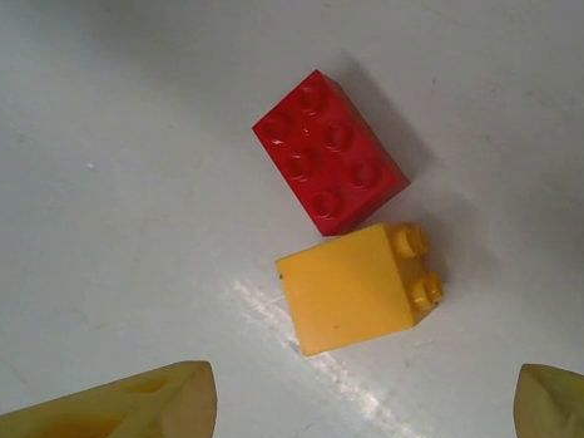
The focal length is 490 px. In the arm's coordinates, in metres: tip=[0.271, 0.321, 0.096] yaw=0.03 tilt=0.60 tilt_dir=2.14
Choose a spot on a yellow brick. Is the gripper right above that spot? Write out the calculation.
Yellow brick: at (359, 286)
Going straight down, the gripper lands at: (440, 317)
Offset right in the picture ~ -0.019 m
Offset up in the picture ~ 0.013 m
Picture right, in the arm's axes = (cos(yaw), sin(yaw)) = (cos(0.03), sin(0.03)) = (1.000, 0.030)
Picture up, in the arm's axes = (-sin(yaw), cos(yaw)) = (-0.030, 1.000)
Move = offset right * picture right + offset up * picture up = -0.019 * (1.000, 0.030) + 0.013 * (-0.030, 1.000) = (-0.019, 0.012) m
New position = tip + move = (0.271, 0.321) + (-0.019, 0.012) = (0.252, 0.333) m
Distance to move = sqrt((-0.019)**2 + 0.012**2) = 0.022 m
Lined up (within 0.02 m)? 0.022 >= 0.02, so no
